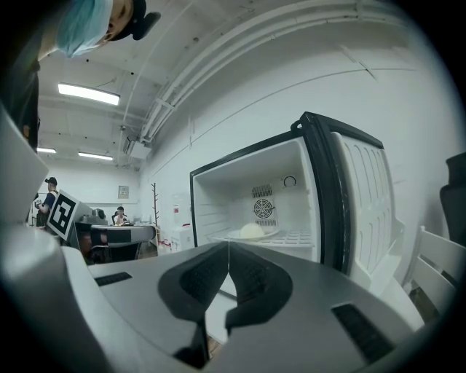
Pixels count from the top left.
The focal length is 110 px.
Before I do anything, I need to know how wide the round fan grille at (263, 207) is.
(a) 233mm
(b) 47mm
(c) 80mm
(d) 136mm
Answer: (c) 80mm
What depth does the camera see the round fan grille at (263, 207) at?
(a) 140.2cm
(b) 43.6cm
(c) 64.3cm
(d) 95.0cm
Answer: (b) 43.6cm
